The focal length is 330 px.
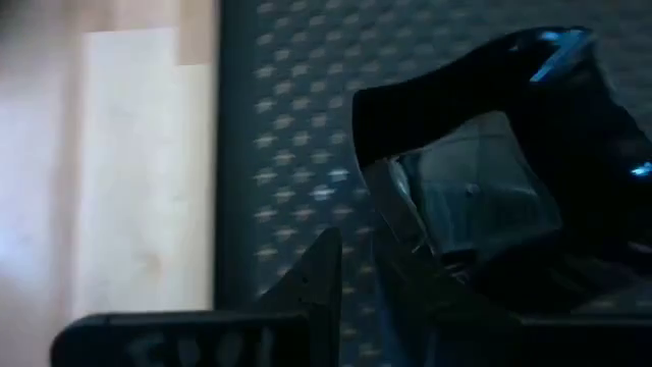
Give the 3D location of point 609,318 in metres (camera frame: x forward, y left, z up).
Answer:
(0.036, -0.031, -0.015)

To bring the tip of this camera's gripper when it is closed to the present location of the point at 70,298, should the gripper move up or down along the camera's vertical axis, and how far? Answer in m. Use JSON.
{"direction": "down", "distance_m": 0.028}

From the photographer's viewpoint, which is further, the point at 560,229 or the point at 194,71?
the point at 194,71

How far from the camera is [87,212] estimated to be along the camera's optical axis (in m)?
0.142

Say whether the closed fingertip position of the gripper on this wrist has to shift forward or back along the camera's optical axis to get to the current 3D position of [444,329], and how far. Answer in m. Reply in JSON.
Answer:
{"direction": "back", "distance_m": 0.054}

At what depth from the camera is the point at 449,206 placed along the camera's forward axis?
0.125m

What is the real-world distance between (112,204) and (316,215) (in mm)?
89

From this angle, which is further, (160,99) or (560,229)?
(160,99)

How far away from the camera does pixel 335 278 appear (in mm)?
75

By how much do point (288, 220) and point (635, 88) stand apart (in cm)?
15.8

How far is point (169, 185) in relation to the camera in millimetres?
143

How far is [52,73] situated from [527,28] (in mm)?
219

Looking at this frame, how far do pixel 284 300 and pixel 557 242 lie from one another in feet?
0.368

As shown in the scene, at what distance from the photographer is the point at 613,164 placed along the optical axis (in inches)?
4.79

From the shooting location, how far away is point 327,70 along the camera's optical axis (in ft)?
0.481

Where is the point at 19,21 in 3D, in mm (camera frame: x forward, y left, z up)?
(157, 148, 79)

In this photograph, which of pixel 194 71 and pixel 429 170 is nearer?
pixel 429 170

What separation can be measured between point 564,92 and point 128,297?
0.195 m

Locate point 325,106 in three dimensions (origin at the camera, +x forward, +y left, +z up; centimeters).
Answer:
(14.4, 0.2, 3.5)

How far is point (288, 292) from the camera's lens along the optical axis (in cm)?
6.5

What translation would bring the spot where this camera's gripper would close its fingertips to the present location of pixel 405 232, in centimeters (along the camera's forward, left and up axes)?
(1.6, -1.9, 0.1)

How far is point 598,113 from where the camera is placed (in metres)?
0.126

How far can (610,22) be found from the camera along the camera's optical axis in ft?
0.475

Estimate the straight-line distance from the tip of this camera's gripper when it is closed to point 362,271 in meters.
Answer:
0.029
